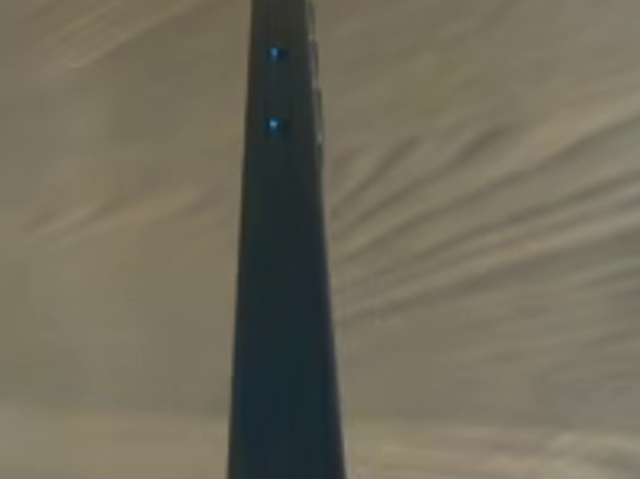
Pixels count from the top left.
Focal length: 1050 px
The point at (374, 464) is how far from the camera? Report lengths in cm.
45.6 cm.
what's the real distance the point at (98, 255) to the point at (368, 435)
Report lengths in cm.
22.1 cm.
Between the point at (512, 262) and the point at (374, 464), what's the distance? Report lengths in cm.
11.6 cm.
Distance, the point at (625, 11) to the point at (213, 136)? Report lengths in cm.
22.5 cm.
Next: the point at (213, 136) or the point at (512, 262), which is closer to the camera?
The point at (512, 262).
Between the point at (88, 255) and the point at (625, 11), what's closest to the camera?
The point at (625, 11).
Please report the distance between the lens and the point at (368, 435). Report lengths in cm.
45.9 cm.
